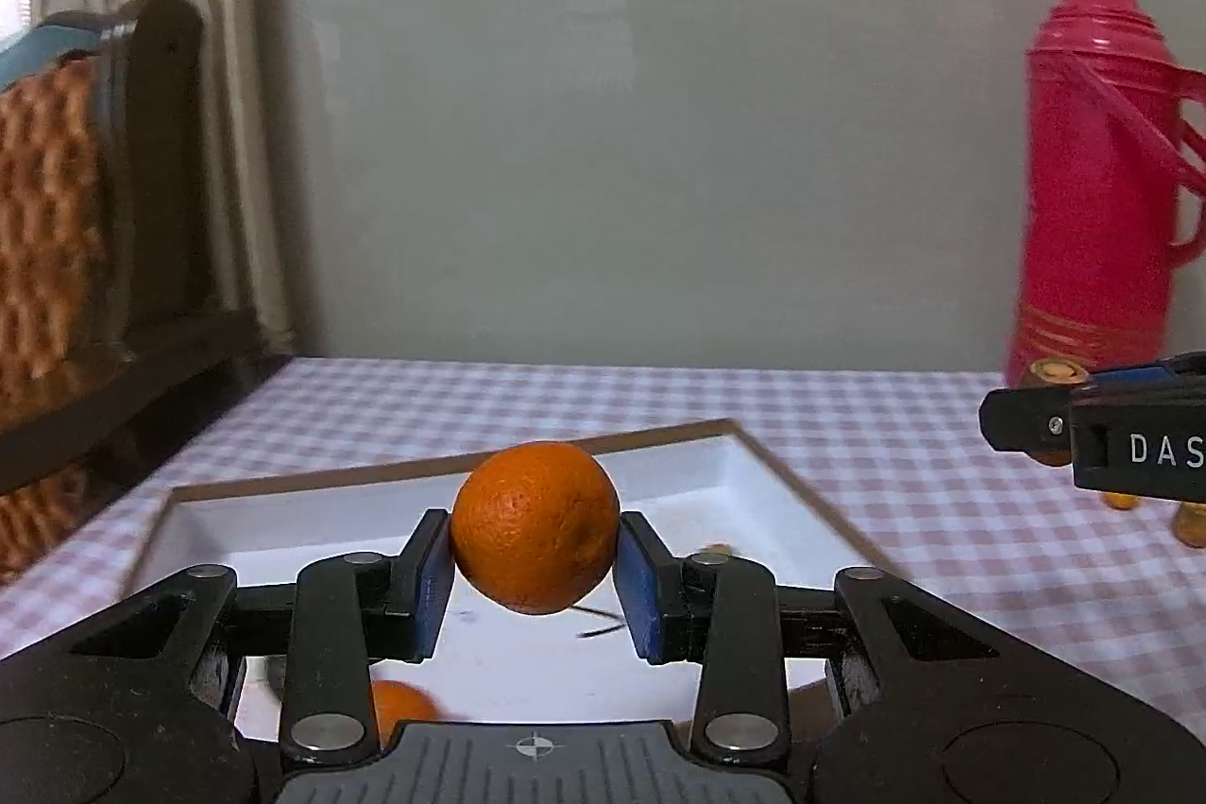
[request] Given that the tall red thermos jug @ (1110, 133) won't move, must the white shallow box @ (705, 483) go left or right to reach it?
[reply] Right.
[request] Would a 6.5 cm gap between the fingers be too small for the small orange @ (537, 513)?
[reply] No.
[request] Direction check: does moving the tall red thermos jug @ (1110, 133) to the small orange @ (537, 513) mean going left or right in the image?
[reply] Left.
[request] When the small orange @ (537, 513) is moved to the tall red thermos jug @ (1110, 133), is the motion up or down in the image?
[reply] Up.
[request] quick depth q: does the small orange @ (537, 513) need to go farther from the cam or closer to the cam to get to the tall red thermos jug @ (1110, 133)?
[reply] Farther.
[request] As seen in the frame, should the white shallow box @ (705, 483) be carried up or down to reach the tall red thermos jug @ (1110, 133)?
[reply] Up.
